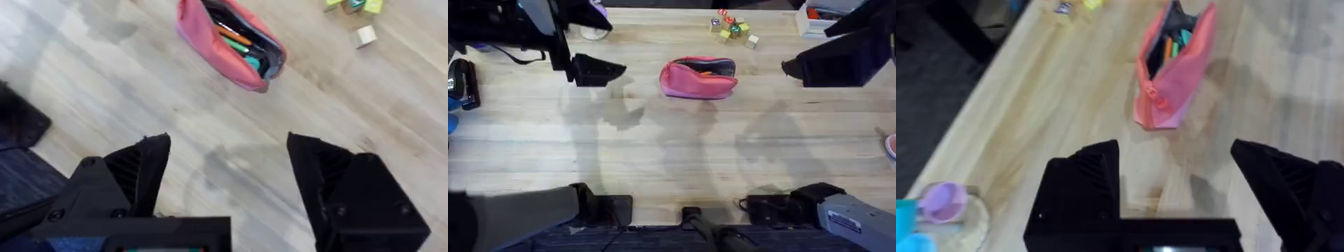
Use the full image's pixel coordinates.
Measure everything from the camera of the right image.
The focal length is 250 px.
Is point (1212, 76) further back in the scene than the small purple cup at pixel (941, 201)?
Yes
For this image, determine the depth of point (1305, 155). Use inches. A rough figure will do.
15
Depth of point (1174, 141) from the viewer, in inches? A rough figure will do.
16
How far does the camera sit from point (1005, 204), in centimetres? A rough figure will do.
41
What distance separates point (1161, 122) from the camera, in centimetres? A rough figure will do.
40
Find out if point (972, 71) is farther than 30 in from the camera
Yes
